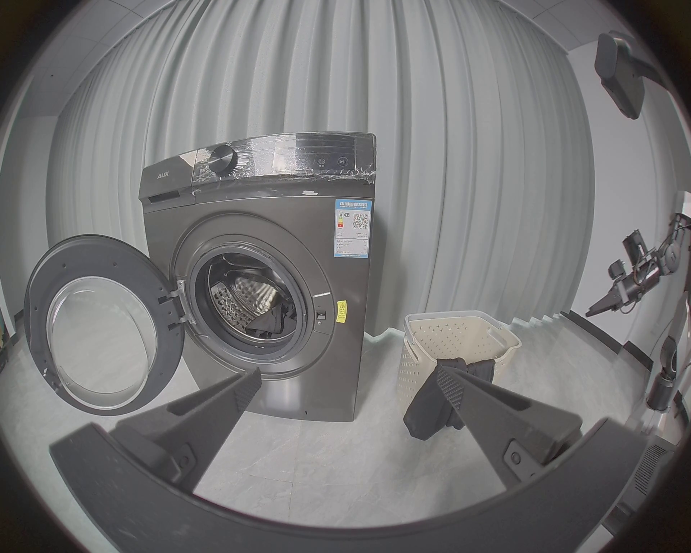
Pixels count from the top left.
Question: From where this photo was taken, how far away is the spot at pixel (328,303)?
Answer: 40 cm.

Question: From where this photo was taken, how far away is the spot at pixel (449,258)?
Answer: 94 cm.

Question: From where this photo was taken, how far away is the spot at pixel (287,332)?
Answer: 61 cm.

